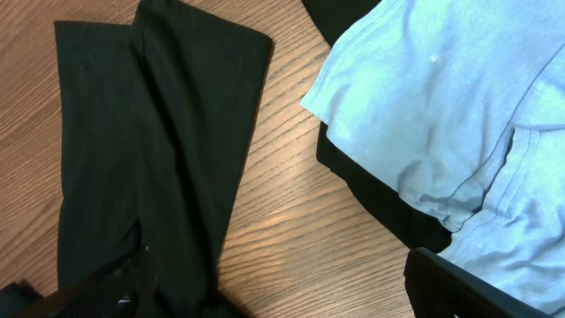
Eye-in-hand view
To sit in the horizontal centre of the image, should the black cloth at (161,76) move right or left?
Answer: right
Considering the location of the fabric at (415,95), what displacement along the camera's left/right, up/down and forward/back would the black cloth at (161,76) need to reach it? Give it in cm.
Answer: right by 22 / down by 3 / back by 7
